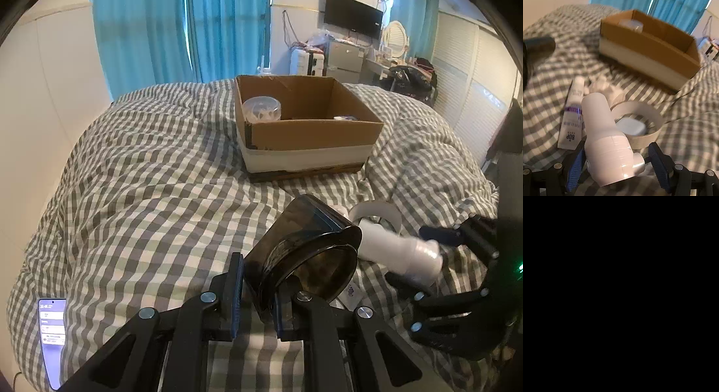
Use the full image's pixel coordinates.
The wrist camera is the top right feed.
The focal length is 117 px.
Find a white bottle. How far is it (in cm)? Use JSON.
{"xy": [605, 137], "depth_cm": 9.7}
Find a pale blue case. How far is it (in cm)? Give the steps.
Position in the image: (632, 127)
Edge pixels: (617, 122), (645, 132)
Size in the image = √((645 − 617)² + (132 − 122)²) = 30 px
True size ≈ 4.8 cm
Depth = focal length × true size / size in the image = 117 × 4.8 / 30 = 18.7 cm
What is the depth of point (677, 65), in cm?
19.7
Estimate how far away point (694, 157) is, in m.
0.115
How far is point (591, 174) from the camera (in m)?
0.091
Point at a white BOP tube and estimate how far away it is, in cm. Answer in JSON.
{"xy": [572, 114], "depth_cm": 15.9}
